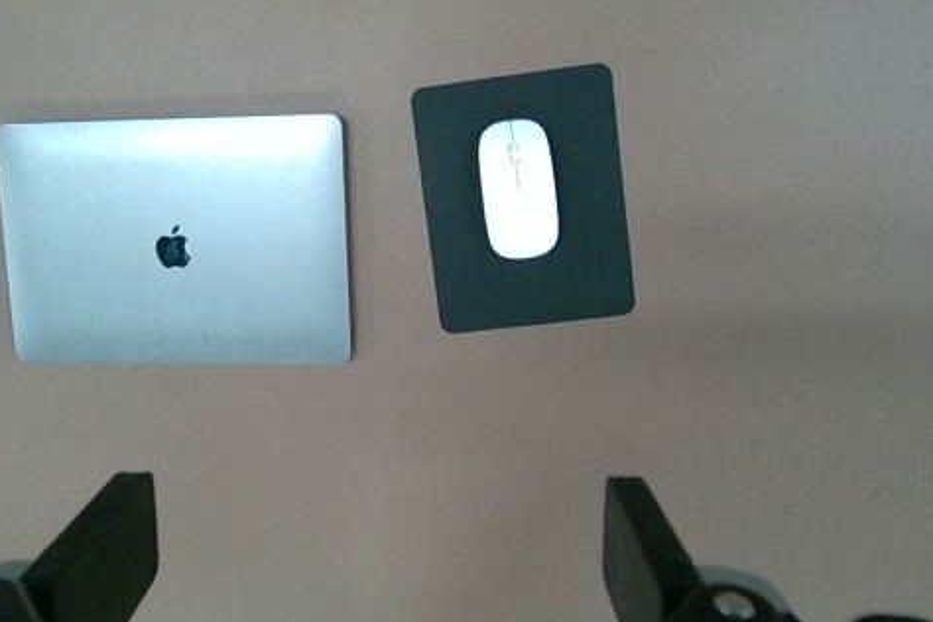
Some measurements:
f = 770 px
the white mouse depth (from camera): 61.1 centimeters.
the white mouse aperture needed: 5.7 centimeters.
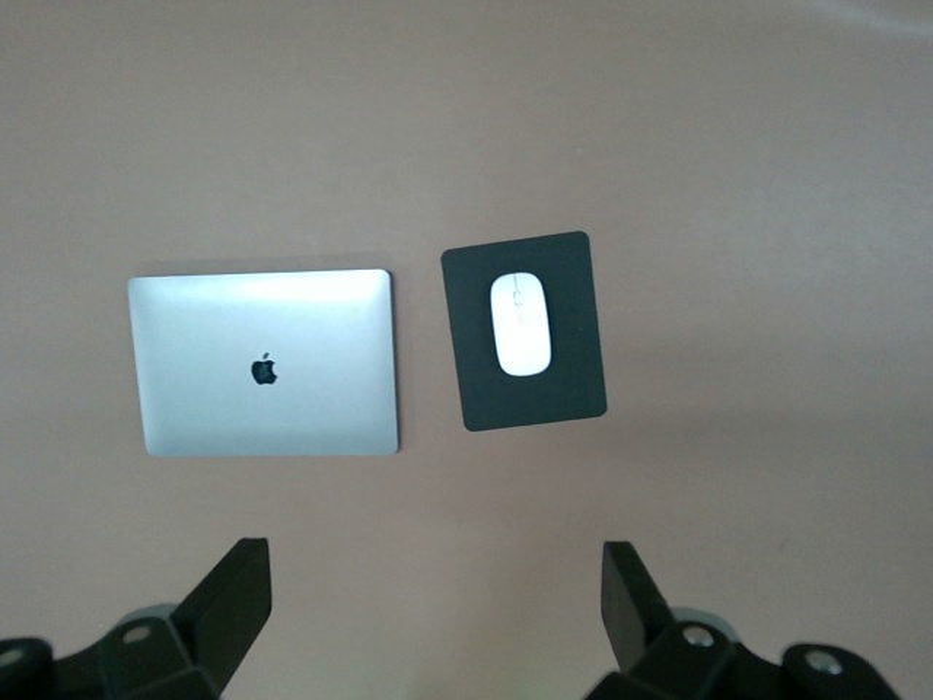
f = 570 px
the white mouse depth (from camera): 61.2 centimeters.
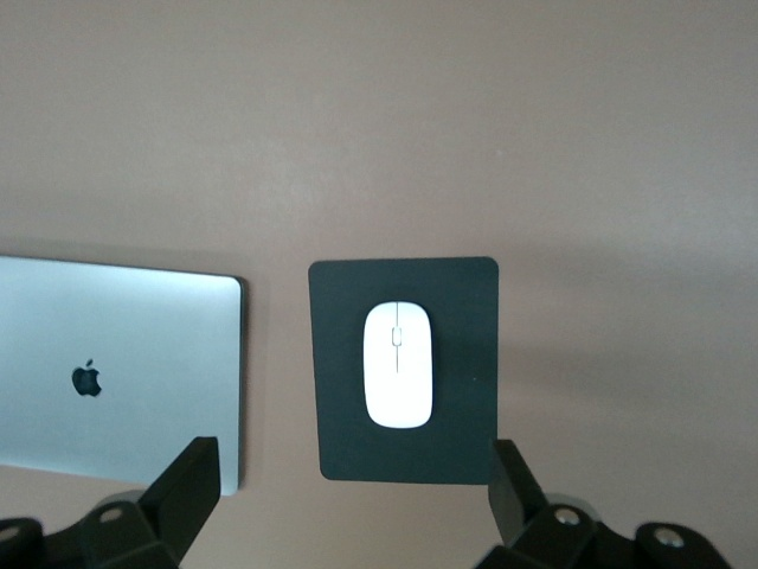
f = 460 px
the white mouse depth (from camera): 38.6 centimeters.
